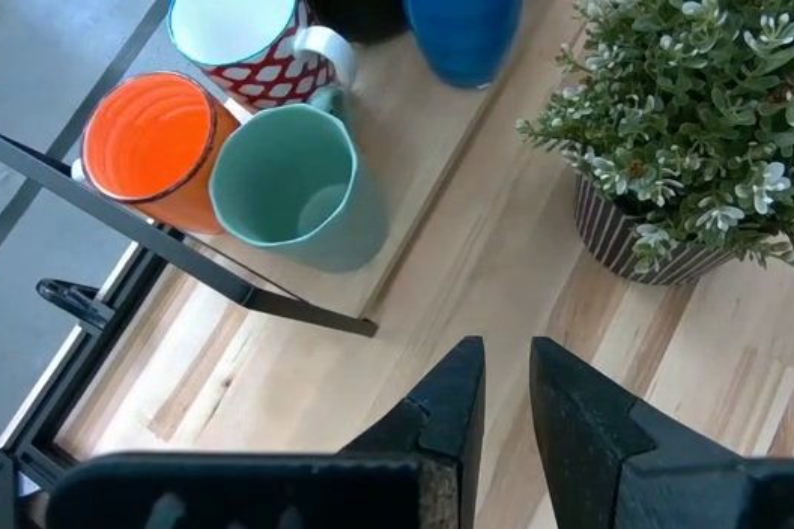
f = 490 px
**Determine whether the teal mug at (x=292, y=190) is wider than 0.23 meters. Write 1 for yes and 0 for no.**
0

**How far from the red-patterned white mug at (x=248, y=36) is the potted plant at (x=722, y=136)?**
0.268 meters

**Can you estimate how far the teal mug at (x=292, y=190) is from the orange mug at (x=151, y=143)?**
0.089 meters

